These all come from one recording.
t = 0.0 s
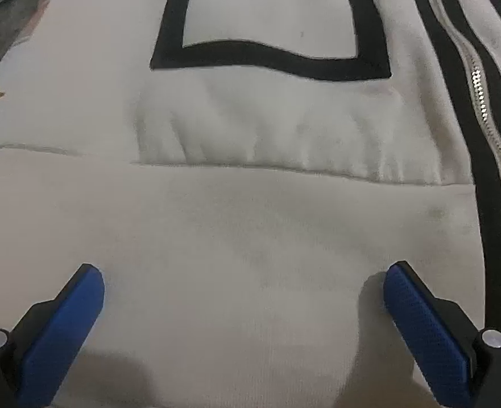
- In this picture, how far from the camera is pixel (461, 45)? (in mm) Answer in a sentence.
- Pixel (461, 45) is at a depth of 153 millimeters.
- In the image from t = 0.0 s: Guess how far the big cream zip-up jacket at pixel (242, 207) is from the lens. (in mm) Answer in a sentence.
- By my estimate, the big cream zip-up jacket at pixel (242, 207) is 122 millimeters from the camera.
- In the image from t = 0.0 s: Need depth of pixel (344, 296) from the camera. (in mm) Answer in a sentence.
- Pixel (344, 296) has a depth from the camera of 110 millimeters.
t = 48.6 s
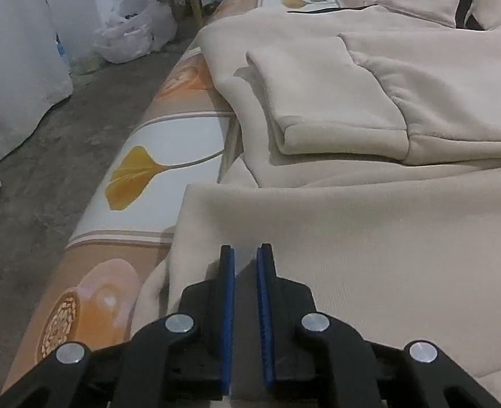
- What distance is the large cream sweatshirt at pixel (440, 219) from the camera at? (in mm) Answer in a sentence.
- The distance from the camera to the large cream sweatshirt at pixel (440, 219) is 127 millimeters.
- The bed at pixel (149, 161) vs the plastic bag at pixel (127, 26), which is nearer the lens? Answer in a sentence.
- In the depth comparison of the bed at pixel (149, 161) and the plastic bag at pixel (127, 26), the closer one is the bed.
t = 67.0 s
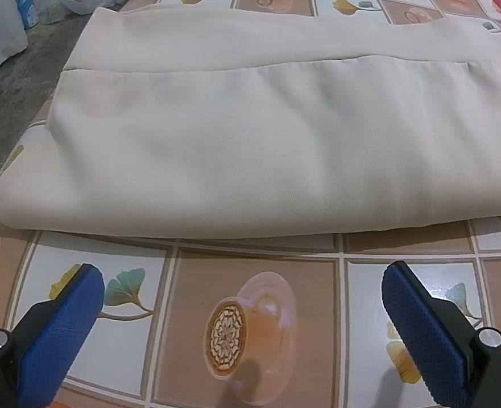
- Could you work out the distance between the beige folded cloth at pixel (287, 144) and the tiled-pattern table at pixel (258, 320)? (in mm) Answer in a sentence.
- The Euclidean distance from the beige folded cloth at pixel (287, 144) to the tiled-pattern table at pixel (258, 320) measures 100 millimeters.
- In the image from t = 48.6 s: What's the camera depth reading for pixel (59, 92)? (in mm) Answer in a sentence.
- The range from the camera to pixel (59, 92) is 1248 millimeters.
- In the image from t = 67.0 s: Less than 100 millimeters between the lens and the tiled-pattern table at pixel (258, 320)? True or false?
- False.
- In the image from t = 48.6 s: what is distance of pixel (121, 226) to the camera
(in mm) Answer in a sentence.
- The range from the camera to pixel (121, 226) is 163 millimeters.
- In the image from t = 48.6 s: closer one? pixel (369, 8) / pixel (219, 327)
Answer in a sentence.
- The nearer to the camera, of pixel (369, 8) and pixel (219, 327), is pixel (219, 327).
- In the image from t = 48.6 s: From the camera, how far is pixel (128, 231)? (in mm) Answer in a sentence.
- The estimated depth of pixel (128, 231) from the camera is 159 millimeters.
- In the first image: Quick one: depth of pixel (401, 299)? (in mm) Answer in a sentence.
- The scene depth at pixel (401, 299) is 97 millimeters.
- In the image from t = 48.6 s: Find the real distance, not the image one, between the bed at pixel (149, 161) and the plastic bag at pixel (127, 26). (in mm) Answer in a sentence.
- The bed at pixel (149, 161) and the plastic bag at pixel (127, 26) sit about 1523 millimeters from each other.
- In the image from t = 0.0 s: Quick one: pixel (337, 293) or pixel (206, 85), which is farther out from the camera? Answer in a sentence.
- In terms of distance to the camera, between pixel (206, 85) and pixel (337, 293) the larger belongs to pixel (206, 85).
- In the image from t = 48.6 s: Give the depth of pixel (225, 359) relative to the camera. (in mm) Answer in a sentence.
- Pixel (225, 359) is at a depth of 72 millimeters.
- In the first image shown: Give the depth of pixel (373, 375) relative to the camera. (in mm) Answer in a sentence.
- From where the picture was taken, pixel (373, 375) is about 99 millimeters away.
